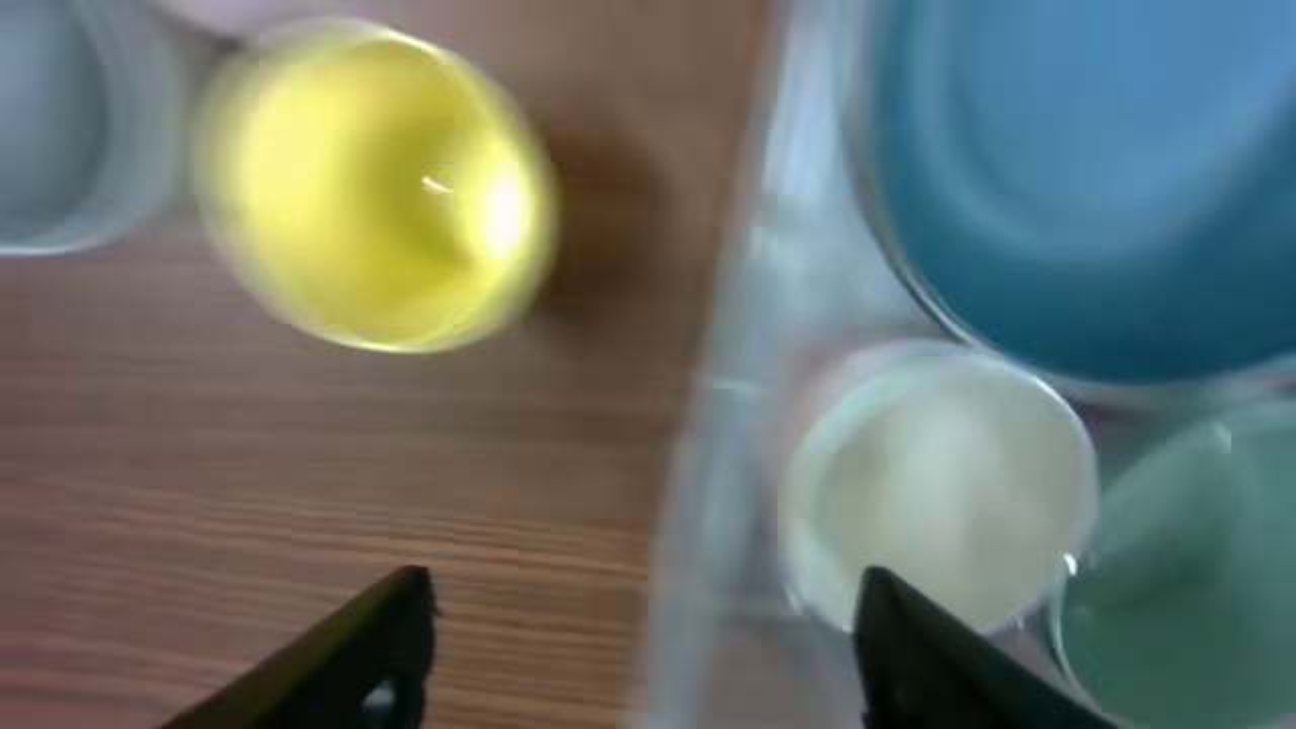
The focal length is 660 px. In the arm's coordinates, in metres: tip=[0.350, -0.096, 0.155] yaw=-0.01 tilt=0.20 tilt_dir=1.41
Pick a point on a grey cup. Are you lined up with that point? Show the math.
Grey cup: at (51, 122)
Where the gripper would land: (634, 339)
Offset right in the picture ≈ -0.208 m
Offset up in the picture ≈ 0.078 m
Picture right, in the arm's axes = (cos(yaw), sin(yaw)) = (cos(-0.01), sin(-0.01)) = (1.000, -0.010)
Picture up, in the arm's axes = (-sin(yaw), cos(yaw)) = (0.010, 1.000)
Move = offset right · picture right + offset up · picture up = -0.208 · (1.000, -0.010) + 0.078 · (0.010, 1.000) = (-0.207, 0.080) m
Goal = tip + move = (0.350, -0.096) + (-0.207, 0.080) = (0.143, -0.016) m
Length of the move = √((-0.207)² + 0.080²) = 0.222 m
Lined up (within 0.02 m)? 0.222 ≥ 0.02, so no
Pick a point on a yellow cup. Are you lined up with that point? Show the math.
Yellow cup: at (375, 187)
Where the gripper would land: (634, 339)
Offset right in the picture ≈ -0.088 m
Offset up in the picture ≈ 0.057 m
Picture right, in the arm's axes = (cos(yaw), sin(yaw)) = (cos(-0.01), sin(-0.01)) = (1.000, -0.010)
Picture up, in the arm's axes = (-sin(yaw), cos(yaw)) = (0.010, 1.000)
Move = offset right · picture right + offset up · picture up = -0.088 · (1.000, -0.010) + 0.057 · (0.010, 1.000) = (-0.087, 0.058) m
Goal = tip + move = (0.350, -0.096) + (-0.087, 0.058) = (0.263, -0.038) m
Length of the move = √((-0.087)² + 0.058²) = 0.105 m
Lined up (within 0.02 m)? 0.105 ≥ 0.02, so no
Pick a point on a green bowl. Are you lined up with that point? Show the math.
Green bowl: at (1195, 590)
Where the gripper would land: (634, 339)
Offset right in the picture ≈ 0.223 m
Offset up in the picture ≈ -0.095 m
Picture right, in the arm's axes = (cos(yaw), sin(yaw)) = (cos(-0.01), sin(-0.01)) = (1.000, -0.010)
Picture up, in the arm's axes = (-sin(yaw), cos(yaw)) = (0.010, 1.000)
Move = offset right · picture right + offset up · picture up = 0.223 · (1.000, -0.010) + (-0.095) · (0.010, 1.000) = (0.222, -0.097) m
Goal = tip + move = (0.350, -0.096) + (0.222, -0.097) = (0.572, -0.193) m
Length of the move = √(0.222² + (-0.097)²) = 0.242 m
Lined up (within 0.02 m)? 0.242 ≥ 0.02, so no
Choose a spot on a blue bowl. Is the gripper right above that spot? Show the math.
Blue bowl: at (1094, 185)
Where the gripper would land: (634, 339)
Offset right in the picture ≈ 0.167 m
Offset up in the picture ≈ 0.061 m
Picture right, in the arm's axes = (cos(yaw), sin(yaw)) = (cos(-0.01), sin(-0.01)) = (1.000, -0.010)
Picture up, in the arm's axes = (-sin(yaw), cos(yaw)) = (0.010, 1.000)
Move = offset right · picture right + offset up · picture up = 0.167 · (1.000, -0.010) + 0.061 · (0.010, 1.000) = (0.168, 0.059) m
Goal = tip + move = (0.350, -0.096) + (0.168, 0.059) = (0.518, -0.037) m
Length of the move = √(0.168² + 0.059²) = 0.178 m
Lined up (within 0.02 m)? 0.178 ≥ 0.02, so no
